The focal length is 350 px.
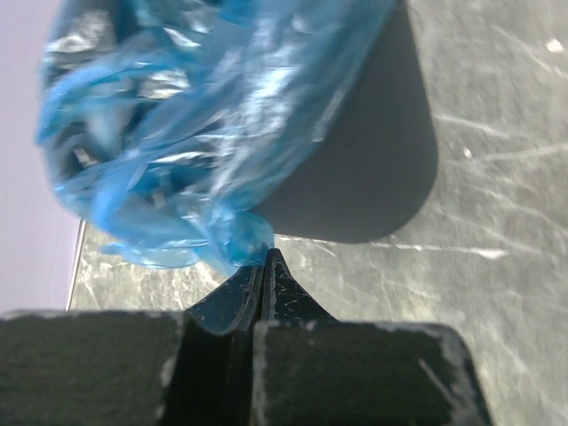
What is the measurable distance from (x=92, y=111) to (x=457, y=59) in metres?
0.31

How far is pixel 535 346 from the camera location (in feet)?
0.83

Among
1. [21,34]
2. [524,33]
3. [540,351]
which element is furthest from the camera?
[21,34]

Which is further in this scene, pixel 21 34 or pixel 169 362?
pixel 21 34

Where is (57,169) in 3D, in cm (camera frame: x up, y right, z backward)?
(2.2, -11.0, -16.7)

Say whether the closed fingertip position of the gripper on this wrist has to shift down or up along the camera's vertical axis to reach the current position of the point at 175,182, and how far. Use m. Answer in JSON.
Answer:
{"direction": "up", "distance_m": 0.032}

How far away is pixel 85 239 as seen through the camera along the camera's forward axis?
0.58 meters

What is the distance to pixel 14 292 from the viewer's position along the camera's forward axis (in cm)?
53.9

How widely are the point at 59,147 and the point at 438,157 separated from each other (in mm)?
291

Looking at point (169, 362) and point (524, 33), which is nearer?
point (169, 362)

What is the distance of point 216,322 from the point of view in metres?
0.07

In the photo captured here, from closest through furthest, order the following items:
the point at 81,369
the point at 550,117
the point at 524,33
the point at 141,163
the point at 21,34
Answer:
the point at 81,369, the point at 141,163, the point at 550,117, the point at 524,33, the point at 21,34

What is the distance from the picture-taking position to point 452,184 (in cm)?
30.4

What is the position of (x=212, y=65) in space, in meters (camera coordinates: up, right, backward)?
(0.076, -0.035, -0.174)

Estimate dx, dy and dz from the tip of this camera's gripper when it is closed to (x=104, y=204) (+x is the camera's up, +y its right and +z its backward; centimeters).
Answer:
(2.2, -7.1, 0.0)

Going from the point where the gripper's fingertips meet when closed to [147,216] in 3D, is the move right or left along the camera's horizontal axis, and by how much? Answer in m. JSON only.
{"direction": "left", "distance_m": 0.053}

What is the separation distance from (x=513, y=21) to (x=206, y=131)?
0.31 meters

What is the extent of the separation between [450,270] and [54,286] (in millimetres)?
616

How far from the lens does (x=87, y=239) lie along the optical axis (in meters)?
0.58

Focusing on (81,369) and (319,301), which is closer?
(81,369)

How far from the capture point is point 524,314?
0.26m

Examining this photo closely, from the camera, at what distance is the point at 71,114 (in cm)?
17.3

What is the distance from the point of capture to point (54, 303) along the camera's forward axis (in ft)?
1.94

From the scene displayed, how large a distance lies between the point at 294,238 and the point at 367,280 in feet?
0.30

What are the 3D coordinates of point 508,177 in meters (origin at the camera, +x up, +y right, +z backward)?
(0.031, 0.186, -0.282)

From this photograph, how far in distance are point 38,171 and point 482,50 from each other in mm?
639

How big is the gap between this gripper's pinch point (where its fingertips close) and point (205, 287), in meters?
0.30
